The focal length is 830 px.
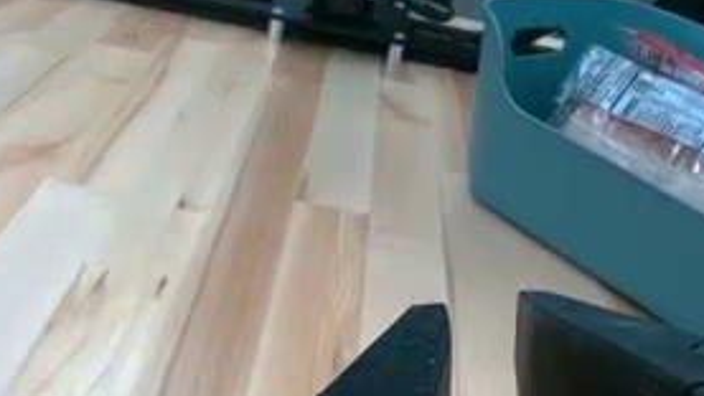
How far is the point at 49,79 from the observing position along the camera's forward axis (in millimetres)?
624

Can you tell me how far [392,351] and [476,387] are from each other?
324mm

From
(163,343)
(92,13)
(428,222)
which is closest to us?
(163,343)

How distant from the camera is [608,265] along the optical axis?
46.4cm

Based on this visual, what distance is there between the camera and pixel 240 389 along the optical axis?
0.367m

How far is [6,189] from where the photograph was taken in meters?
0.484

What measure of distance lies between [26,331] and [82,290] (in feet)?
0.129

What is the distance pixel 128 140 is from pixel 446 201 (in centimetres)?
22.0

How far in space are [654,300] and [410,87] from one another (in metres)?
0.372

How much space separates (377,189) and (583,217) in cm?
15.4

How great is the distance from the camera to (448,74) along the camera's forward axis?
786 millimetres

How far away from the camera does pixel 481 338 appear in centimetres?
43.4

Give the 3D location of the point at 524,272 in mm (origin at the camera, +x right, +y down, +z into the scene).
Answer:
(106, 46, 498)

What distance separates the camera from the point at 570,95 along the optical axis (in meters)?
0.494

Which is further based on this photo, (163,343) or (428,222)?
(428,222)

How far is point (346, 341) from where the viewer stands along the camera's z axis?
0.412 meters

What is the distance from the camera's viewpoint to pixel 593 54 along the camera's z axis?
1.666ft

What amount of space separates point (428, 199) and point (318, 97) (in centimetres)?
17.0

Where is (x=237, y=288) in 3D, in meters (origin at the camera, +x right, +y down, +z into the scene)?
(-0.059, 0.047, 0.437)

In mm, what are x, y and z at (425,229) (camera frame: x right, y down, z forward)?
(48, 20, 530)

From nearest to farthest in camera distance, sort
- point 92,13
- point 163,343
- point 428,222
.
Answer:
point 163,343, point 428,222, point 92,13
